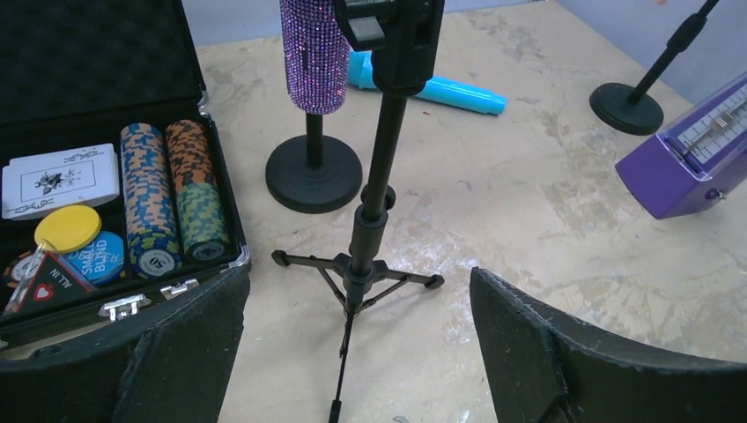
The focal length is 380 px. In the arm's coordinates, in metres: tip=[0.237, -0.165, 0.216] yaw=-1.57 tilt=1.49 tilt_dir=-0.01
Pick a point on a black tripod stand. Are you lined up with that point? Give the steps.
Black tripod stand: at (390, 28)
Spot straight below the gripper: (342, 383)
Gap right in the image ~ 0.004 m
Gap up in the image ~ 0.055 m
Image right, in the arm's axes = (cos(yaw), sin(yaw)) = (cos(-1.57), sin(-1.57)) = (0.001, -1.000)
Image up, in the arm's axes = (-sin(yaw), cos(yaw)) = (1.000, 0.001)
Move = gap right * image right + gap up * image up = 0.004 * (0.001, -1.000) + 0.055 * (1.000, 0.001) = (0.055, -0.004) m
Target = tip + move = (0.237, -0.165) + (0.055, -0.004) = (0.292, -0.169) m
Length of the move = sqrt(0.055**2 + (-0.004)**2) = 0.055 m
Lined up (within 0.02 m)? 0.055 >= 0.02, so no
